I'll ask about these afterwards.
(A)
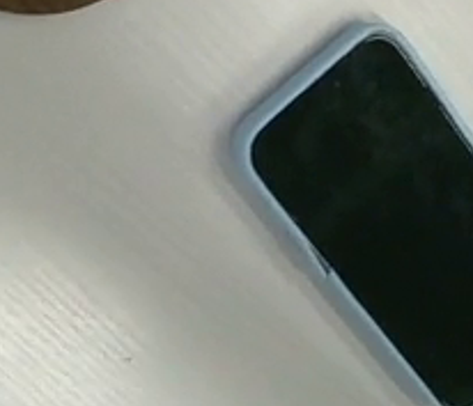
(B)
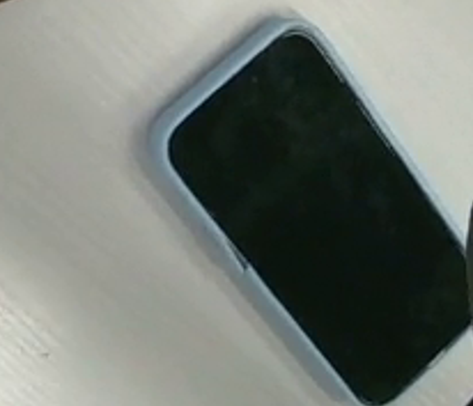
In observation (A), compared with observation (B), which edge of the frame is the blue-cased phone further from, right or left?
left
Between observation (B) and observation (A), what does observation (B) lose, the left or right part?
left
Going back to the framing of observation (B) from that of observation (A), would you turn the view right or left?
right
